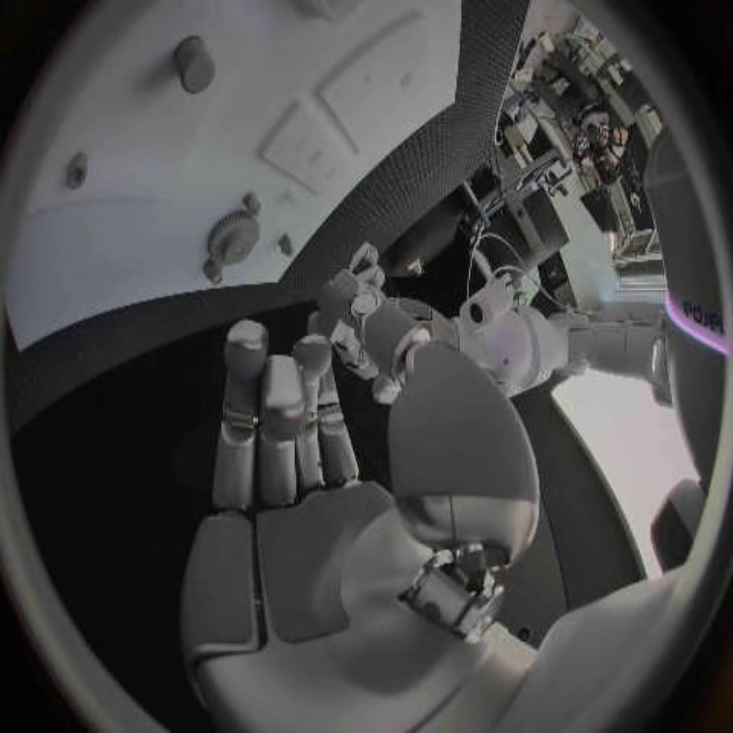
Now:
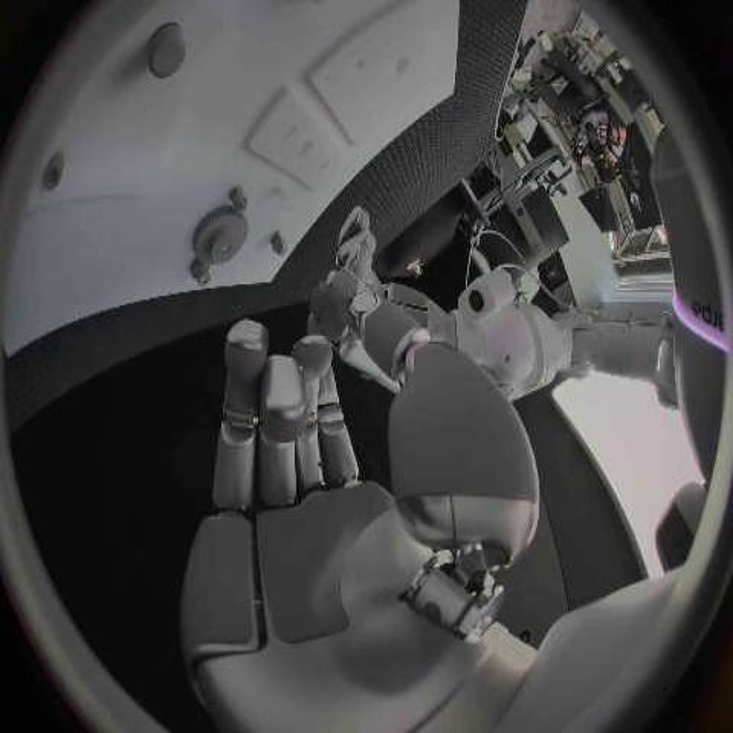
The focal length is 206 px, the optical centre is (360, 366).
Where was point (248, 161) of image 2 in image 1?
[262, 169]
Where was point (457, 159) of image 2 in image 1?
[458, 161]
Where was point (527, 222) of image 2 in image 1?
[527, 223]
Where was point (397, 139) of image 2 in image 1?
[401, 146]
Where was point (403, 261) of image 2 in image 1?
[405, 261]
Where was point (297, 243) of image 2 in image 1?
[303, 245]
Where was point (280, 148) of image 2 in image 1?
[292, 158]
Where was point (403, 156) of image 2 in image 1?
[406, 160]
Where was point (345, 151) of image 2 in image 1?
[351, 160]
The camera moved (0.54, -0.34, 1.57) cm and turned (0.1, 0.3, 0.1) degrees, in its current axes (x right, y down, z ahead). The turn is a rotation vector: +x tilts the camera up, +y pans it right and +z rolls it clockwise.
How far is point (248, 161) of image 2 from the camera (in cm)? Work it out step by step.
In image 1: (262, 169)
Lens distortion: too large to triangulate
Depth ≈ 12.8 cm
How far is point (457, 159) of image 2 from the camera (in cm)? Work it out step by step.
In image 1: (458, 161)
Lens distortion: too large to triangulate
Depth ≈ 35.6 cm
